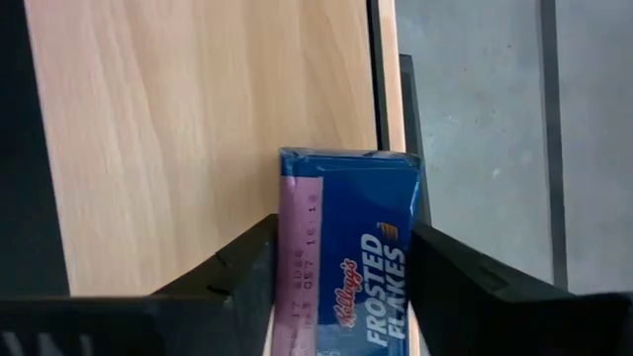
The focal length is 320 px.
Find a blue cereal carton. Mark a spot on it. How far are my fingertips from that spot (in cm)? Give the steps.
Where the fingertips would meet: at (347, 233), depth ≈ 10.9 cm
Blue cereal carton: at (350, 189), depth ≈ 8.5 cm
Forward = object depth - fingertip depth = 8.5 - 10.9 = -2.4 cm
Right of the fingertips ≈ -0.1 cm
Down from the fingertips ≈ -1.6 cm
Distance = √(forward² + right² + down²) = √((-2.4)² + (-0.1)² + (-1.6)²) = 2.9 cm
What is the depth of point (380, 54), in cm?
23.1
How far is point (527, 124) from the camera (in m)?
1.30
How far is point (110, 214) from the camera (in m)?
0.19
